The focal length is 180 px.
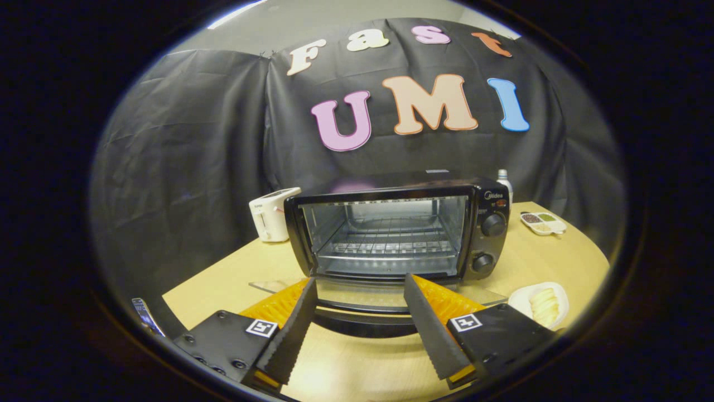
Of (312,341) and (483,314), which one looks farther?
(312,341)

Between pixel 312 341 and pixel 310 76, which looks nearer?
pixel 312 341

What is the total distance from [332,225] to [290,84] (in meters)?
0.964

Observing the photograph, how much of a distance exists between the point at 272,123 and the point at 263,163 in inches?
10.36

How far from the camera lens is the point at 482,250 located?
222 mm

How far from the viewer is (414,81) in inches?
22.35

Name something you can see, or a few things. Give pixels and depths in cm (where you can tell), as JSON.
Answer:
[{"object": "white plate", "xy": [542, 304]}, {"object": "bare wire rack", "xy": [387, 237]}, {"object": "black toaster oven", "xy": [485, 223], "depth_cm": 20.7}, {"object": "white divided dish", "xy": [543, 223]}, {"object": "white toaster", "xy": [271, 215], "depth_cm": 51.5}, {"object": "small bottle", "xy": [505, 182]}]

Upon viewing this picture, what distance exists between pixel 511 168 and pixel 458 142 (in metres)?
0.278

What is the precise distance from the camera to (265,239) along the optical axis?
554 mm

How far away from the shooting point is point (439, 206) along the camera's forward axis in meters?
0.427

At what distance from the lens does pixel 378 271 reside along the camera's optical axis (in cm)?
31.6

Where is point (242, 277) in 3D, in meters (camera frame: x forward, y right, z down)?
(0.361, -0.303, 0.201)

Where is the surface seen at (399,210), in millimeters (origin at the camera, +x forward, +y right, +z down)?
(469, 97, 6)

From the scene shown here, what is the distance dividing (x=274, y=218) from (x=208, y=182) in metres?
0.460

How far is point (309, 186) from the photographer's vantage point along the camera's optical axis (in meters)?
0.867

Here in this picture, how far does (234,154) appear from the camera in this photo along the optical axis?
2.329 feet

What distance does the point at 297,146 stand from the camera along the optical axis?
81.7 cm

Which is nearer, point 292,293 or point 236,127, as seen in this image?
point 292,293
